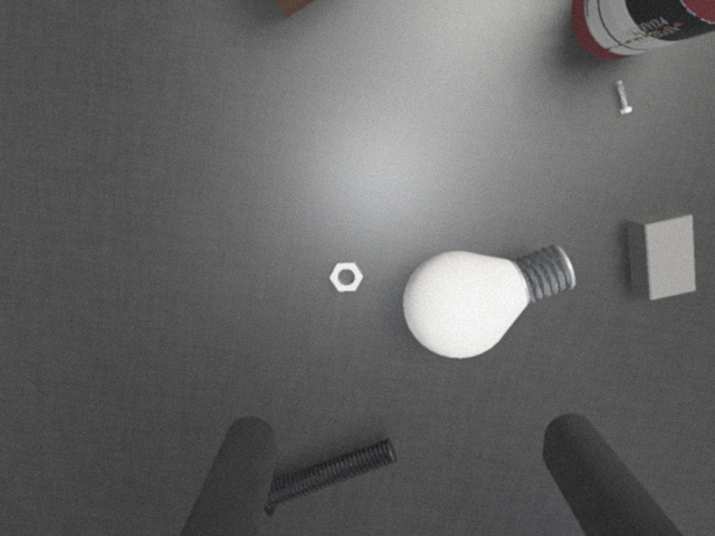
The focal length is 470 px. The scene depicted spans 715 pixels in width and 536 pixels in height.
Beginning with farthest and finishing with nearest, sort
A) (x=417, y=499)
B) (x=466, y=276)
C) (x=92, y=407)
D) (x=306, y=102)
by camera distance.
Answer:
(x=417, y=499)
(x=92, y=407)
(x=306, y=102)
(x=466, y=276)

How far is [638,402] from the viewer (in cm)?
30.2

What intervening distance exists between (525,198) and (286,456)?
0.222 metres

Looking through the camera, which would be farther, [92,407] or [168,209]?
[92,407]

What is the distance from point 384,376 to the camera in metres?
0.295

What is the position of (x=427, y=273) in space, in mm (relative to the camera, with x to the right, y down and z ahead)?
(35, 3, 238)

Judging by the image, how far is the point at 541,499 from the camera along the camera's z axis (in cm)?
32.1

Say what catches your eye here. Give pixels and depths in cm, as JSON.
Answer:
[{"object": "nut", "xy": [346, 284], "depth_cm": 27.4}, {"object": "block", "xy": [661, 254], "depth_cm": 25.6}, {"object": "bolt", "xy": [329, 474], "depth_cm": 29.3}, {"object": "bulb", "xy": [478, 296], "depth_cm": 22.5}]

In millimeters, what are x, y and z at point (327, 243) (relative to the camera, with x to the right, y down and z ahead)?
(-17, -14, 272)

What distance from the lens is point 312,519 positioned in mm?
324

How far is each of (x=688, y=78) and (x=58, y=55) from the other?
333 millimetres

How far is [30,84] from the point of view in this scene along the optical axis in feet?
0.813

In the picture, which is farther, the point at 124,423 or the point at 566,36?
the point at 124,423

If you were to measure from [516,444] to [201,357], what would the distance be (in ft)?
0.694

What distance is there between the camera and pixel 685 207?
26.9 centimetres

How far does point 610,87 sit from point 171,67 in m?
0.234

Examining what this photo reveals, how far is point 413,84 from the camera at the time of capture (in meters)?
0.250

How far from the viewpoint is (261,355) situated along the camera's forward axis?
0.291 meters
